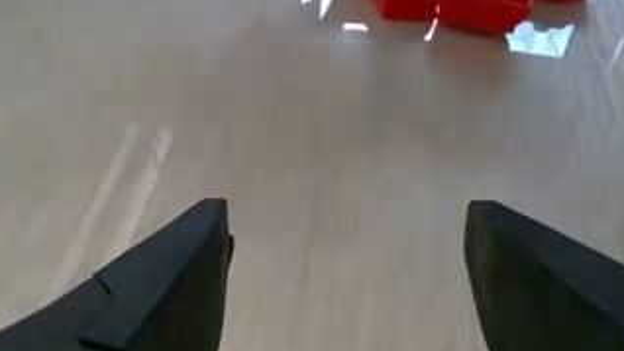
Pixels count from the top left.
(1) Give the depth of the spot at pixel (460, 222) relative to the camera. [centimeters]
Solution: 24.4 centimeters or so.
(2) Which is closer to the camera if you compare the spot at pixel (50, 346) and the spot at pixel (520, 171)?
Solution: Closer: the spot at pixel (50, 346)
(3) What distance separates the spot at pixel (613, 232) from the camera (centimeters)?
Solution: Estimated at 25.1 centimeters.
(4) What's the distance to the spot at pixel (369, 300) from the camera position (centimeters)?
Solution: Approximately 21.0 centimeters.
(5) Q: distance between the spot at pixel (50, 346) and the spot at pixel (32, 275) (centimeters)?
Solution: roughly 15.3 centimeters
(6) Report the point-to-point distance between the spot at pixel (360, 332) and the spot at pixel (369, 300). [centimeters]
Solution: Close to 1.3 centimeters.
